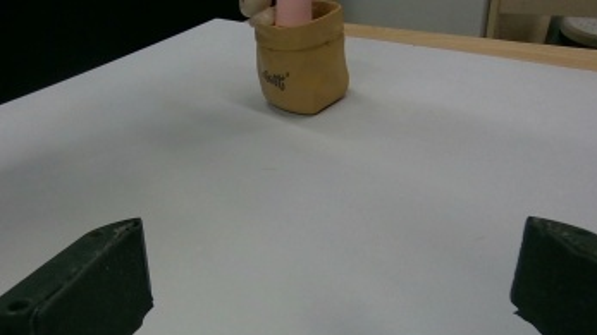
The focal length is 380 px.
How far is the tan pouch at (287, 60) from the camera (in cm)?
32.5
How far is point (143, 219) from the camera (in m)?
0.26
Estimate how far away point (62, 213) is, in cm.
28.4
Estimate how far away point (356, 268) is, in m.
0.20
